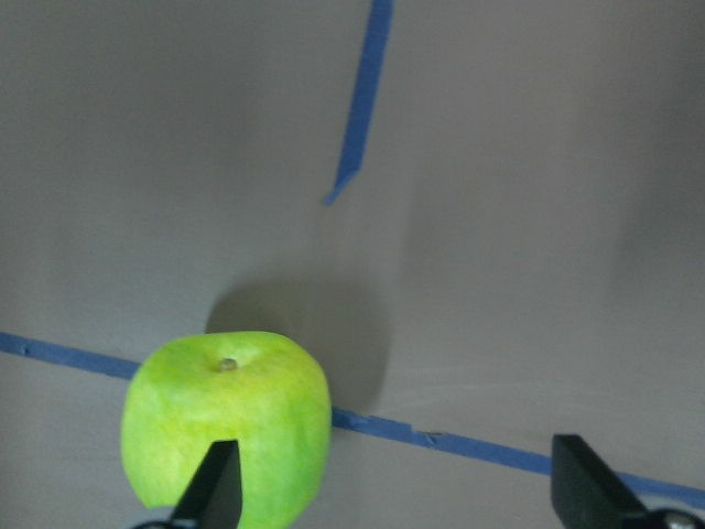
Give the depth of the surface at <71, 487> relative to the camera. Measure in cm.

26.2 cm

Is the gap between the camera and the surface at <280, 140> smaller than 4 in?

no

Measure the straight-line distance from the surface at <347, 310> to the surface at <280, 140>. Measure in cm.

8.2 cm

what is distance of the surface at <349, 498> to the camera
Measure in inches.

10.0 in

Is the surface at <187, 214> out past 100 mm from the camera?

yes

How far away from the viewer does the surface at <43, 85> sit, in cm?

22.8 cm

